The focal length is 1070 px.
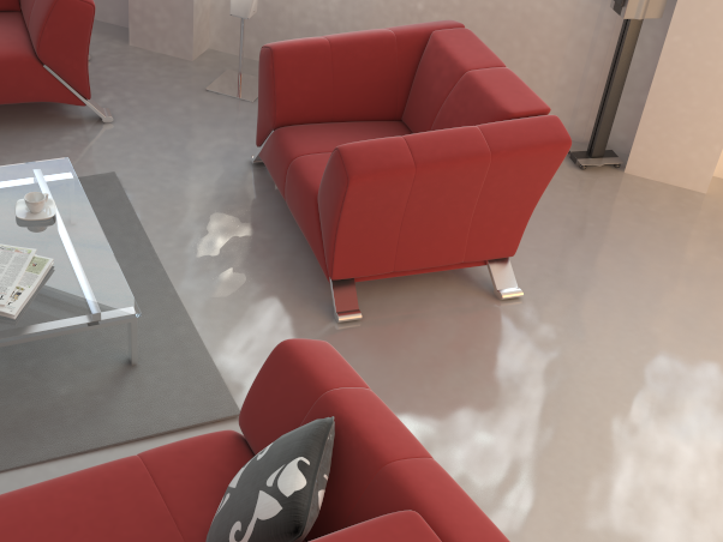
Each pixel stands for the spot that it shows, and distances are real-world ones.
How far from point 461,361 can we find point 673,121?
6.20 ft

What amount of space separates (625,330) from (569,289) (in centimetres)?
31

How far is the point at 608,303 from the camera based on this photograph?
4496 millimetres

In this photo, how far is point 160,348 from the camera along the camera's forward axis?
393 centimetres

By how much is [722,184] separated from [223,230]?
2538 millimetres

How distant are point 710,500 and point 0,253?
8.56ft

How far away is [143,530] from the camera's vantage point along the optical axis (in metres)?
2.75

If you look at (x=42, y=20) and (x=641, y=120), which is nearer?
(x=42, y=20)

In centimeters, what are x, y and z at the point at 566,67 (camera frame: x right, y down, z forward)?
(102, -102, 545)

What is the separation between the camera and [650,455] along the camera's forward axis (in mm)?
3790

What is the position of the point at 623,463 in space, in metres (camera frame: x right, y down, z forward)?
(0.91, 0.67, 3.74)

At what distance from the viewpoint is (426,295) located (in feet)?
14.4

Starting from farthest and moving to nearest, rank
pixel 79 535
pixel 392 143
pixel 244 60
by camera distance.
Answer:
pixel 244 60 > pixel 392 143 > pixel 79 535

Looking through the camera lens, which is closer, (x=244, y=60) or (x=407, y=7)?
(x=407, y=7)

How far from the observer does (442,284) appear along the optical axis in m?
4.48

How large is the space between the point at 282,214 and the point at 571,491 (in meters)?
1.86

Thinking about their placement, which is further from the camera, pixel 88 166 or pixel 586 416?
pixel 88 166

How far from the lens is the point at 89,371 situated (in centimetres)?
378

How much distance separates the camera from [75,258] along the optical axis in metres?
3.84

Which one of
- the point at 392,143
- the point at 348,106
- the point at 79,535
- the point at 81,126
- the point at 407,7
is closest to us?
the point at 79,535

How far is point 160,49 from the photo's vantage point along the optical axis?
19.5 ft

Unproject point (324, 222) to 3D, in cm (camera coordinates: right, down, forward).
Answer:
(-14, -19, 410)

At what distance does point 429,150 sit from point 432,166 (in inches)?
2.5
